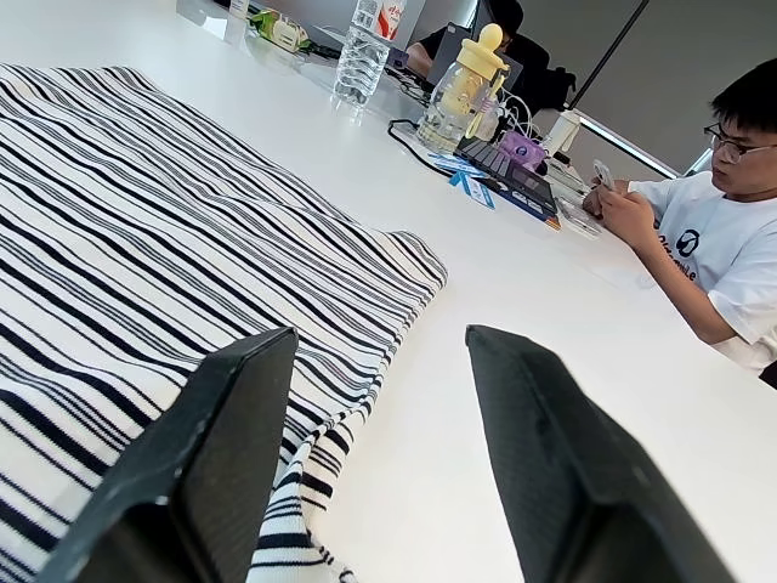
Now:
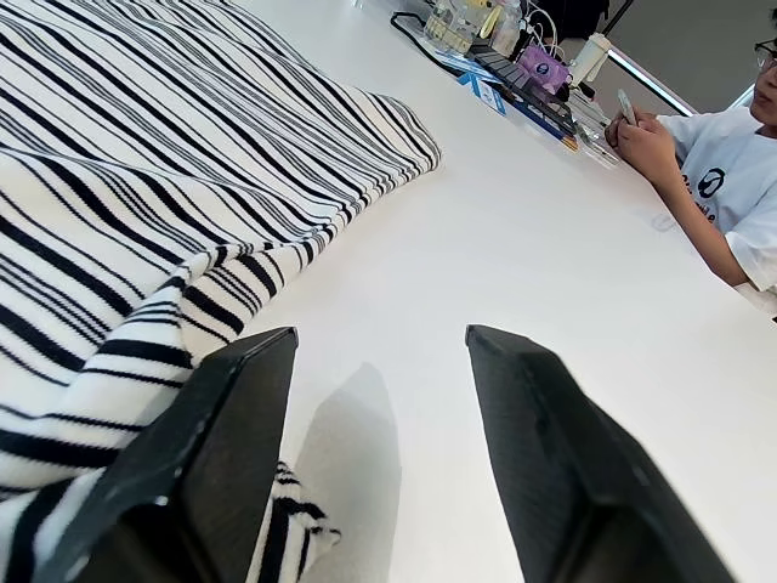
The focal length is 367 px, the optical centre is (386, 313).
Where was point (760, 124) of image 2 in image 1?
[723, 192]
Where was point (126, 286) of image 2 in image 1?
hidden
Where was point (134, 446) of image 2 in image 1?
on the gripper
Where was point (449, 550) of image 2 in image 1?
out of view
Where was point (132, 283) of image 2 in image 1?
hidden
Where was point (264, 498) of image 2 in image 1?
on the gripper
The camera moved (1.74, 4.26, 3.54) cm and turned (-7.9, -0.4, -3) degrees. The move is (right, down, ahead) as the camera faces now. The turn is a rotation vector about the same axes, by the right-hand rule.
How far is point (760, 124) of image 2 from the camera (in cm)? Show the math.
Match in image 1: (723, 192)
Lens distortion: too large to triangulate
Estimated depth ≈ 77.6 cm
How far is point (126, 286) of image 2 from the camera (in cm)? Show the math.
Match in image 1: hidden, so can't triangulate
Estimated depth ≈ 10.8 cm
